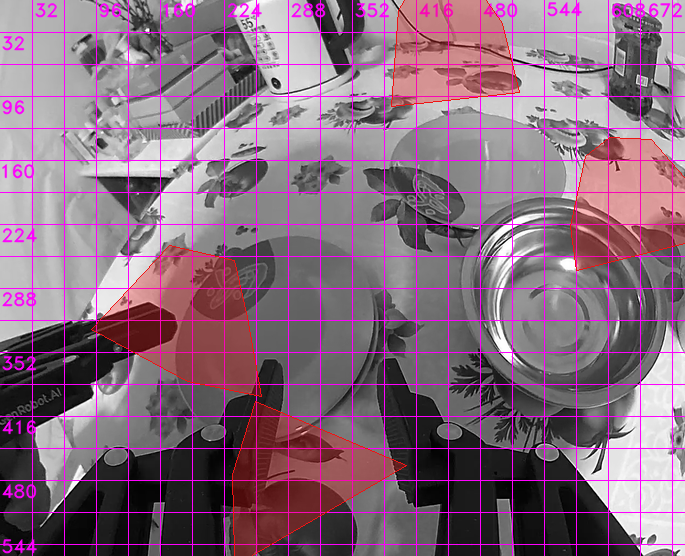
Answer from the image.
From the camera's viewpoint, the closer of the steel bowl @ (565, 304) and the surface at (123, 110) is the steel bowl @ (565, 304).
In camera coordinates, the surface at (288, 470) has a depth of 18 cm.
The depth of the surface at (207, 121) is 50 cm.
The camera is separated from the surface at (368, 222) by 27 cm.
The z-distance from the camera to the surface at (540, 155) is 23 cm.
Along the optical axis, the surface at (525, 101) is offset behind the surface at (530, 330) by 13 cm.
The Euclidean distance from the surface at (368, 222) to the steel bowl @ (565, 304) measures 16 cm.
